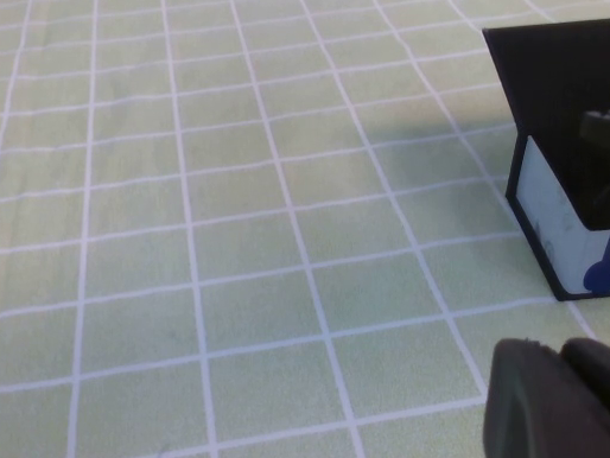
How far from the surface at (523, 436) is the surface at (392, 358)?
~17.8 cm

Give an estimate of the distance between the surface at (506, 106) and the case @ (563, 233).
~11.6 cm

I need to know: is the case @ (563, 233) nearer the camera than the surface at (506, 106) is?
yes

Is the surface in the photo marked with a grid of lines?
Yes, it is.

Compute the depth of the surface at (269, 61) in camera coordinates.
~42.9 cm

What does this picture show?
It shows a pale green tiled surface with light grout lines, a black and whitish box-like object at the right edge, and dark gripper fingers in the lower right corner.

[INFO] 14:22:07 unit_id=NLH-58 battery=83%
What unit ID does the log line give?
The unit ID is NLH-58.

